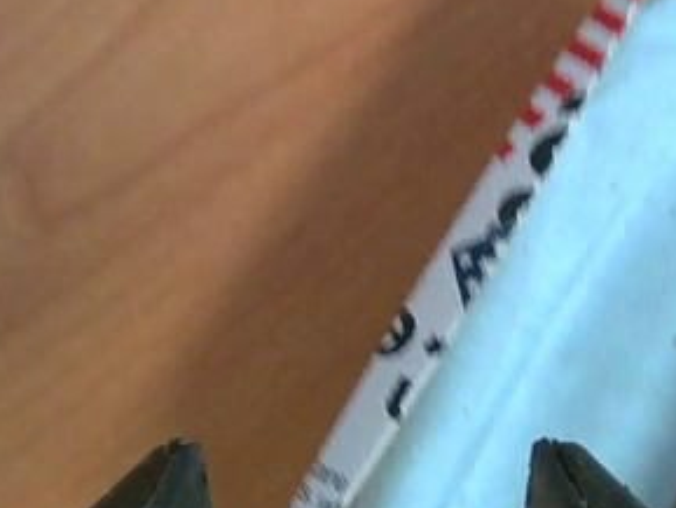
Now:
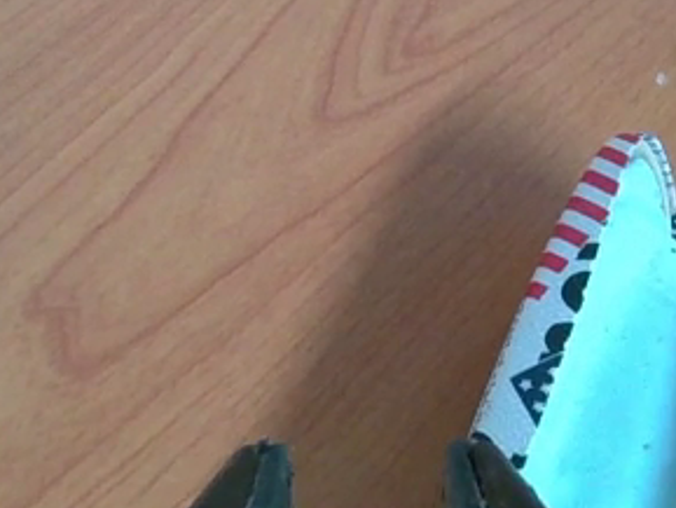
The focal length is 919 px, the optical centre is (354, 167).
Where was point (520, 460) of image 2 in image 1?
[438, 343]
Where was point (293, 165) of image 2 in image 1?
[292, 9]
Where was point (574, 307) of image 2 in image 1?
[539, 170]
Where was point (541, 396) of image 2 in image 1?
[477, 273]
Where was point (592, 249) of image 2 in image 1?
[576, 101]
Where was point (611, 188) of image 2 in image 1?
[618, 26]
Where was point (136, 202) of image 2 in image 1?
[118, 51]
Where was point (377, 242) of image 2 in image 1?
[382, 94]
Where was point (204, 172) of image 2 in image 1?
[193, 18]
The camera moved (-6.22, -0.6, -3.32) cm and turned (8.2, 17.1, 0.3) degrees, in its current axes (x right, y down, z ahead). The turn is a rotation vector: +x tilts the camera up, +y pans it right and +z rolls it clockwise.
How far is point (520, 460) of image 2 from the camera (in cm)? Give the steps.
Match in image 1: (438, 343)
Lens distortion: small
Corrected for the turn = (438, 343) rotated by (-8.2, -17.1, -0.3) degrees = (159, 490)
Parallax in x = 159 - 520 = -361 px
Pixels from centre = 159 - 354 = -195 px
Depth = (focal length × move right - pixels from centre × move ahead) / parallax = (919 × (-6.22) - (-195) × (-3.32)) / (-361) = (-5716.18 - 647.4) / (-361) = -6363.58 / (-361) = 17.6 cm
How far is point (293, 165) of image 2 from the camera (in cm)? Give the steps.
Match in image 1: (292, 9)
Lens distortion: small
Corrected for the turn = (292, 9) rotated by (-8.2, -17.1, -0.3) degrees = (4, 138)
Parallax in x = 4 - 293 = -289 px
Pixels from centre = 4 - 354 = -350 px
Depth = (focal length × move right - pixels from centre × move ahead) / parallax = (919 × (-6.22) - (-350) × (-3.32)) / (-289) = (-5716.18 - 1162) / (-289) = -6878.18 / (-289) = 23.8 cm
